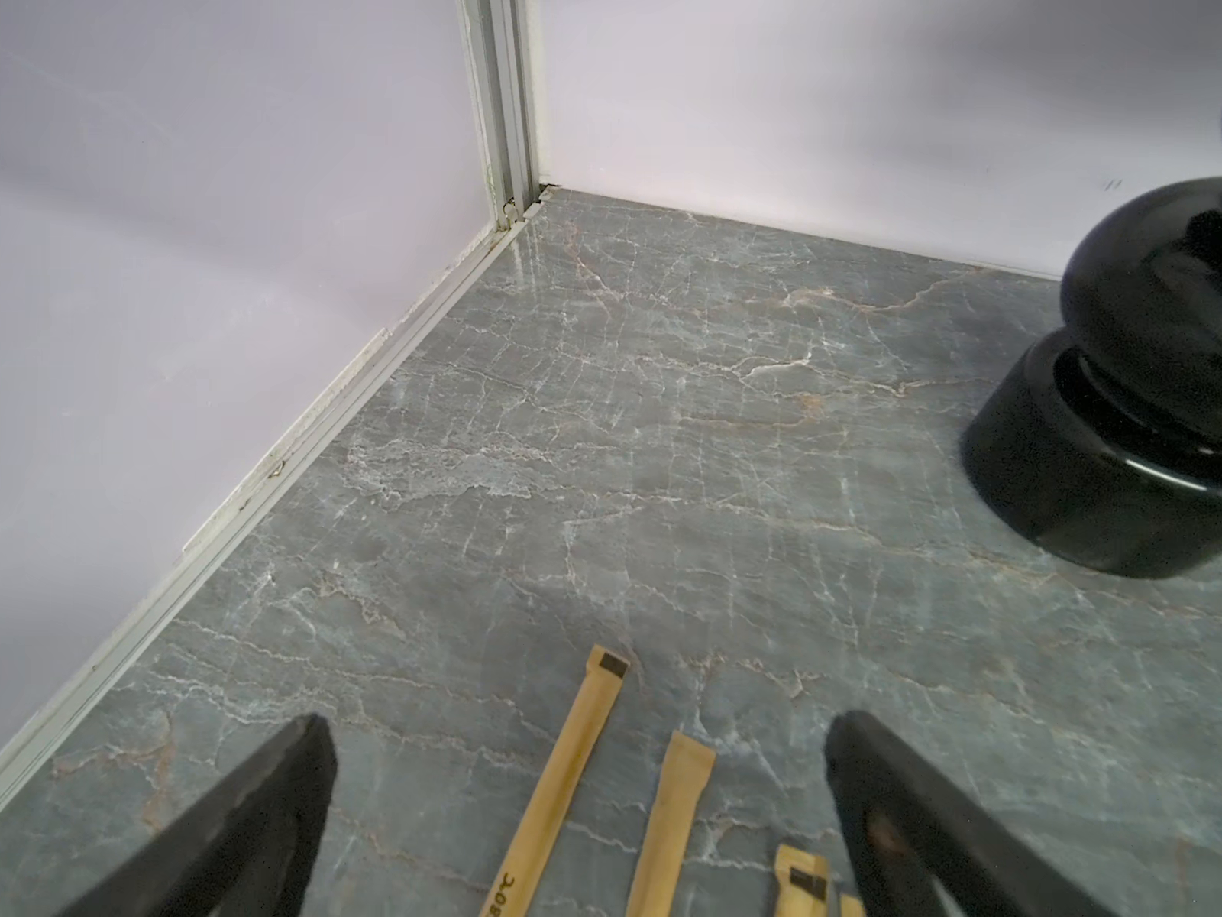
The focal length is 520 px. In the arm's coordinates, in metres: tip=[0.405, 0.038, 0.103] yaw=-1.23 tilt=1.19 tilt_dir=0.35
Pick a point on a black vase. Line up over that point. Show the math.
Black vase: at (1130, 444)
Where the gripper would land: (578, 824)
Offset right in the picture ≈ 0.191 m
Offset up in the picture ≈ 0.093 m
Picture right, in the arm's axes = (cos(yaw), sin(yaw)) = (cos(-1.23), sin(-1.23)) = (0.334, -0.942)
Picture up, in the arm's axes = (-sin(yaw), cos(yaw)) = (0.942, 0.334)
Move = offset right × picture right + offset up × picture up = 0.191 × (0.334, -0.942) + 0.093 × (0.942, 0.334) = (0.151, -0.149) m
Target = tip + move = (0.405, 0.038) + (0.151, -0.149) = (0.556, -0.111) m
Length of the move = √(0.151² + (-0.149)²) = 0.212 m
Lined up to begin with (within 0.02 m)? 0.212 ≥ 0.02, so no
